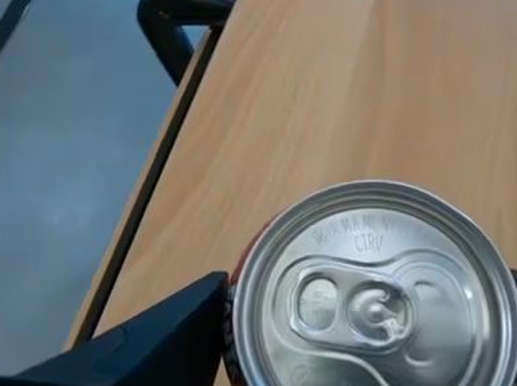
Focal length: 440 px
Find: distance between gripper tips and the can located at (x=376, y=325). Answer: 1.0 inches.
